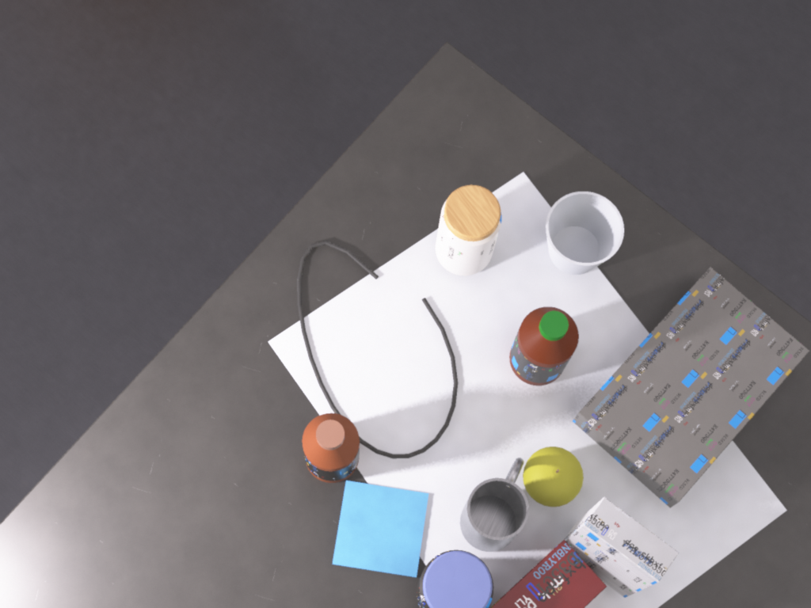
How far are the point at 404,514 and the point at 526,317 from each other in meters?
0.262

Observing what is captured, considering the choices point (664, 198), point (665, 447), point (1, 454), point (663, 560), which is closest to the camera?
point (663, 560)

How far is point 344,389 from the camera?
1.638 metres

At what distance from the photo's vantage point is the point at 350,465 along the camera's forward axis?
1.548m

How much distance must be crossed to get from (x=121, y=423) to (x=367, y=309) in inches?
12.30

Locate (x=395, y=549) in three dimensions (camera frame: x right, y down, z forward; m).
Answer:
(-0.011, 0.274, 1.584)

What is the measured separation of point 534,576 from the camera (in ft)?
4.959

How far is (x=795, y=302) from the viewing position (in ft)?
8.809

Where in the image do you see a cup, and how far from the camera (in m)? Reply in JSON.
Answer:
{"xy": [583, 232], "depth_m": 1.698}

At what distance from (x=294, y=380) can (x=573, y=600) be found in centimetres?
40.5

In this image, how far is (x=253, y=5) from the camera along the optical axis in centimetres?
282.3

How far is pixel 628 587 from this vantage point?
152.2 centimetres

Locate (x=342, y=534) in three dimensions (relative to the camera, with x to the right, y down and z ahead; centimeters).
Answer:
(-7.0, 25.8, 158.7)

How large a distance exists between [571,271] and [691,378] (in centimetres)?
18.7

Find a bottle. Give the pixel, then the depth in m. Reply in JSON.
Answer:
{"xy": [331, 447], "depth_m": 1.486}

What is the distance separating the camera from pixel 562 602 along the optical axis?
1505 millimetres

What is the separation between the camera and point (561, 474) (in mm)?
1556

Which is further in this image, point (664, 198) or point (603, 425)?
point (664, 198)
